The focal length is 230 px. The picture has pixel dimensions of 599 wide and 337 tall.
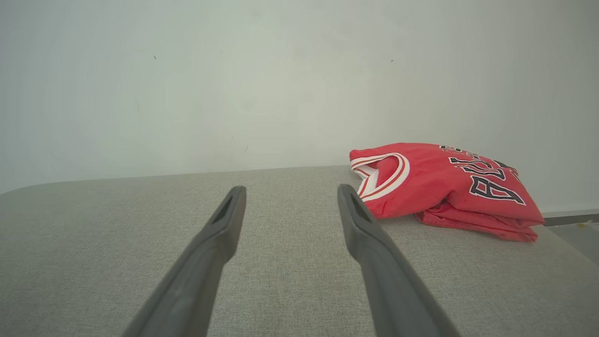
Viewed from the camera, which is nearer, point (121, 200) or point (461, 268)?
point (461, 268)

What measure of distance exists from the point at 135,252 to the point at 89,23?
607 mm

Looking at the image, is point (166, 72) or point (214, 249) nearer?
point (214, 249)

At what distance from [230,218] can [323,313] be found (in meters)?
0.159

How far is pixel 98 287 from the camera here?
0.228 metres

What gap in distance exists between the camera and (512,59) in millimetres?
559

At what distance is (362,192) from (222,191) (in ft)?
0.776

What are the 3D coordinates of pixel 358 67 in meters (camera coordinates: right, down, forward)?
(0.144, -0.293, 0.568)

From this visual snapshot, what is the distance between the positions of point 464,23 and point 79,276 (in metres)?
0.844

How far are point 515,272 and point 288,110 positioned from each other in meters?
0.541

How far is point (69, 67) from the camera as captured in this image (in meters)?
0.553

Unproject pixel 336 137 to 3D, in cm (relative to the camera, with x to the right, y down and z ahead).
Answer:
(9.9, -13.4, 64.0)

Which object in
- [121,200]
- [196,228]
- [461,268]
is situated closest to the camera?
[461,268]

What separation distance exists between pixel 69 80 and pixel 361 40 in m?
0.749

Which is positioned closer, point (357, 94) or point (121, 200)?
point (121, 200)

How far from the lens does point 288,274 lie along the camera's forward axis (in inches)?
9.37

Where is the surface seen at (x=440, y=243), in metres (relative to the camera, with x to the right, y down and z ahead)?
(0.166, 0.068, 0.271)

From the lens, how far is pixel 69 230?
0.310 metres

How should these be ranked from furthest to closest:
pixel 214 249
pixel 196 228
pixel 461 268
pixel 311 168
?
pixel 311 168, pixel 196 228, pixel 461 268, pixel 214 249

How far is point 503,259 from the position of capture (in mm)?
250

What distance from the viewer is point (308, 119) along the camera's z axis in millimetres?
620

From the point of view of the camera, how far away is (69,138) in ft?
2.060

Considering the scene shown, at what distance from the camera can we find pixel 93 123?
612mm
